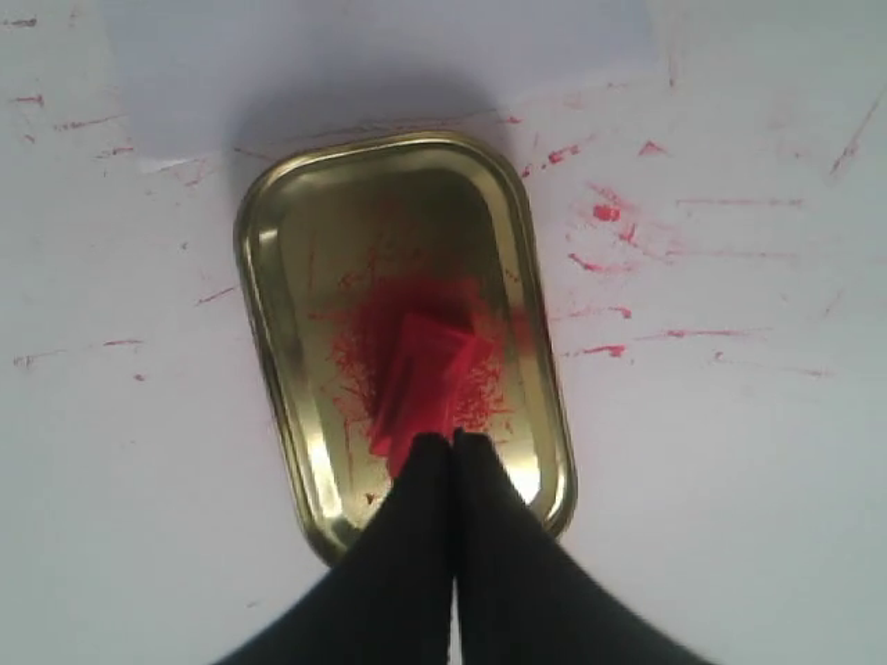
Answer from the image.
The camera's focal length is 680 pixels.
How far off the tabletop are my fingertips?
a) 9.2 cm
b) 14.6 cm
a
